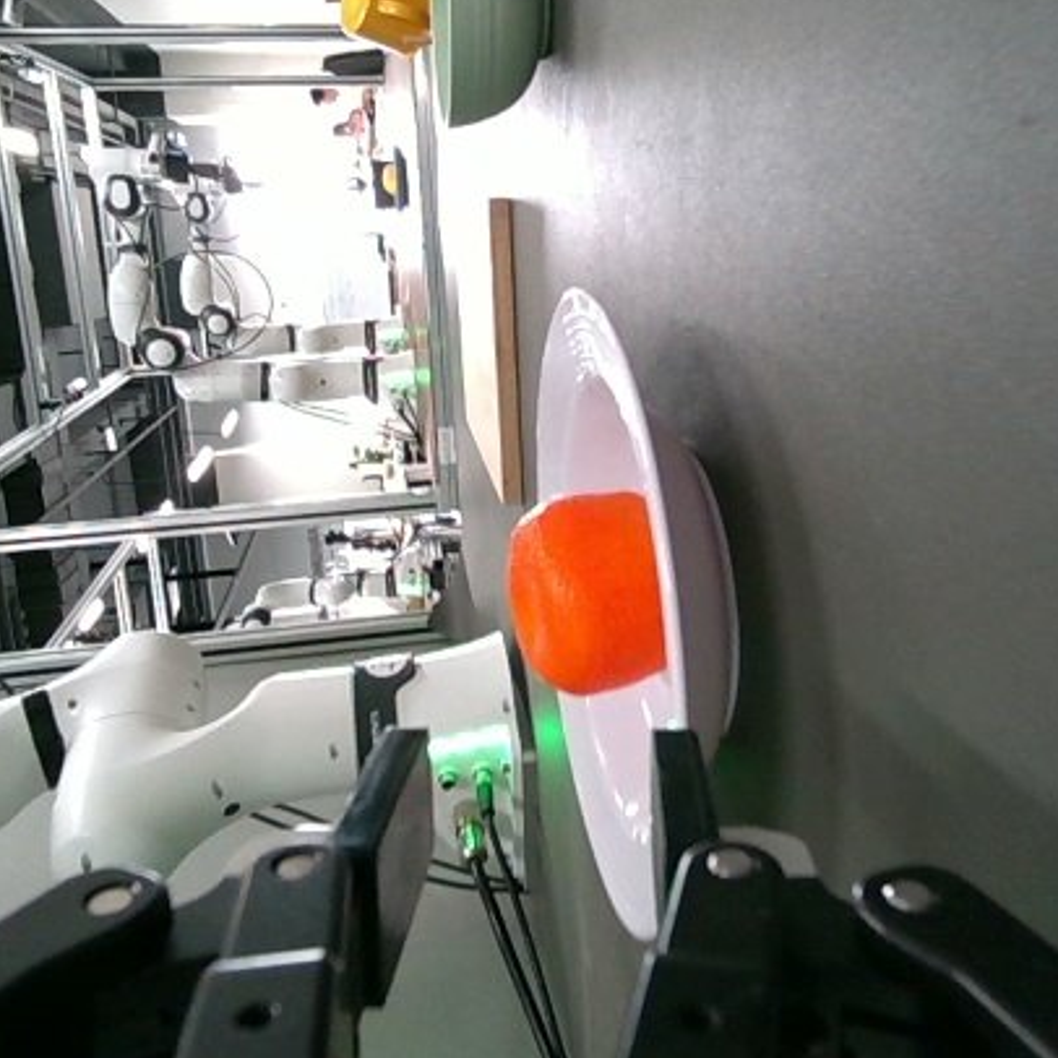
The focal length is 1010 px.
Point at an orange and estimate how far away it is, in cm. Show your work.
Location: (582, 551)
Edge pixels: (569, 496), (600, 689)
Apparent size = sqrt((600 - 569)^2 + (689 - 496)^2) = 195 px
Physical size ≈ 6.3 cm
Distance = focal length * physical size / apparent size = 1010 * 6.3 / 195 = 32.6 cm
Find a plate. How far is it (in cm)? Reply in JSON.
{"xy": [605, 441], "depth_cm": 39.5}
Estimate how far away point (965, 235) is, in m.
0.18
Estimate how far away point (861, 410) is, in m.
0.22
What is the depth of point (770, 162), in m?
0.26
